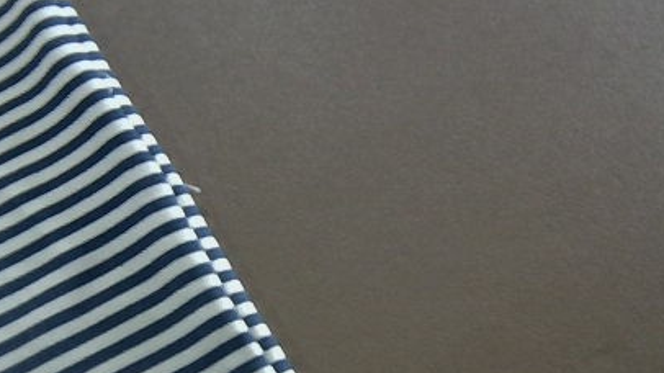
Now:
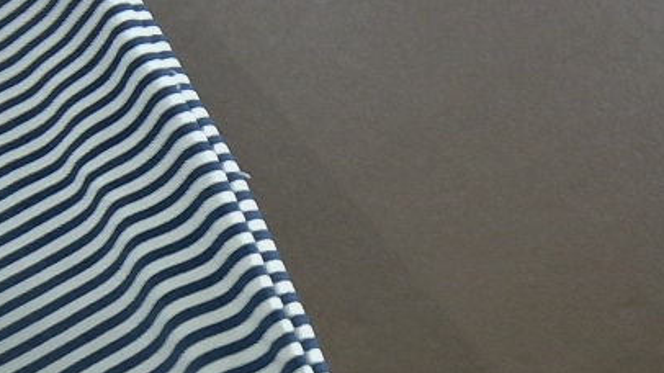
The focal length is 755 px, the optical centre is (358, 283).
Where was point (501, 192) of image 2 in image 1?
[460, 218]
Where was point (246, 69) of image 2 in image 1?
[173, 72]
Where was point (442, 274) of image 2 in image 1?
[391, 311]
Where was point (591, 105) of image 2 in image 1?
[562, 124]
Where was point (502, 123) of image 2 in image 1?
[463, 141]
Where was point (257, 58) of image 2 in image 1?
[187, 60]
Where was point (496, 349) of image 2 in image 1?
out of view
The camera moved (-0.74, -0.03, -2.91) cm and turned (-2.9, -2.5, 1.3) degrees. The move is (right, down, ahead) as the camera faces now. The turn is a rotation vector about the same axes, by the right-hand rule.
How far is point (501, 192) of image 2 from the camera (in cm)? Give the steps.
In image 1: (460, 218)
Lens distortion: small
Without the rotation = (460, 218) rotated by (2.9, 2.5, -1.3) degrees = (492, 176)
Shift in y = 176 - 192 = -16 px
Pixels from centre = 176 - 283 = -107 px
Depth = (focal length * move down - pixels from centre * move ahead) / shift = (755 * (-0.03) - (-107) * (-2.91)) / (-16) = (-22.65 - 311.37) / (-16) = -334.02 / (-16) = 20.9 cm
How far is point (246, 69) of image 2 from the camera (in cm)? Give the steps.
In image 1: (173, 72)
Lens distortion: small
Without the rotation = (173, 72) rotated by (2.9, 2.5, -1.3) degrees = (200, 36)
Shift in x = 200 - 246 = -46 px
Pixels from centre = 200 - 358 = -158 px
Depth = (focal length * move right - pixels from centre * move ahead) / shift = (755 * (-0.74) - (-158) * (-2.91)) / (-46) = (-558.7 - 459.78) / (-46) = -1018.48 / (-46) = 22.1 cm
